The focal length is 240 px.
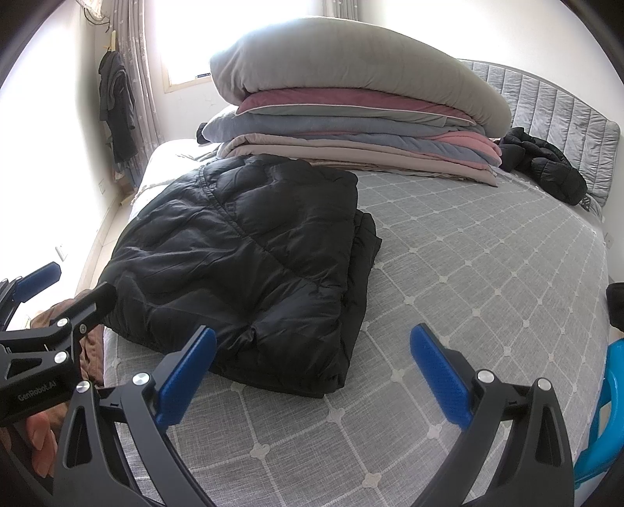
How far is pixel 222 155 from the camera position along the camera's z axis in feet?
1.755

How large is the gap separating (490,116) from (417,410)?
67.4 cm

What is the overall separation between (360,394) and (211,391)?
121 mm

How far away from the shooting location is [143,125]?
4.089ft

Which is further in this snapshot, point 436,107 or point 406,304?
point 436,107

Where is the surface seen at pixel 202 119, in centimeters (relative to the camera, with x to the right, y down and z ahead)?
(-80.6, -109.3, 145.8)

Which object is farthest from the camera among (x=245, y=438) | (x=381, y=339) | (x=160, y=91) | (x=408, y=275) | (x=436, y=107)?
(x=160, y=91)

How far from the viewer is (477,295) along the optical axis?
0.808ft

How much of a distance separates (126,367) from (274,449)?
15.5 cm

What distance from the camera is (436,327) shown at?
0.218 m

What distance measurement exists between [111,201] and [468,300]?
2091 mm

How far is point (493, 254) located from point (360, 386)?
0.310 meters

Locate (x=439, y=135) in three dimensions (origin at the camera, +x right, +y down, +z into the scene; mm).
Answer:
(311, -307, 458)

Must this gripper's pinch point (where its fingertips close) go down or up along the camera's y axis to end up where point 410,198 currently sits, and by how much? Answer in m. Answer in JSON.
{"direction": "up", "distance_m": 0.159}

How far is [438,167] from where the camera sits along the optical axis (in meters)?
0.479

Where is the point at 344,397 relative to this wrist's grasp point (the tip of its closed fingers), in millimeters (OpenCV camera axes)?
(26, 69, 38)

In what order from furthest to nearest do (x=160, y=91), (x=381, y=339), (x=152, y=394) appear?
(x=160, y=91)
(x=381, y=339)
(x=152, y=394)

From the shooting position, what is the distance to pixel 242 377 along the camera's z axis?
0.510ft

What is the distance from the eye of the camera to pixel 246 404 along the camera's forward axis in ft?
0.532

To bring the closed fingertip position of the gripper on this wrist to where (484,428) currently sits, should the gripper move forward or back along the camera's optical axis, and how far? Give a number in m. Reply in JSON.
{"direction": "back", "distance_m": 0.086}

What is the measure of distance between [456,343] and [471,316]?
0.154 feet

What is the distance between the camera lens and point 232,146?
1.667 feet

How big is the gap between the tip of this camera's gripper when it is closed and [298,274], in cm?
6.3

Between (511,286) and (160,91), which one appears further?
(160,91)

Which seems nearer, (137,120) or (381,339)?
(381,339)

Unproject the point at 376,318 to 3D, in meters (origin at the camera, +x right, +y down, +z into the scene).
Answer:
(0.066, 0.054, 0.228)

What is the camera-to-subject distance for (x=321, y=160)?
1.626 feet
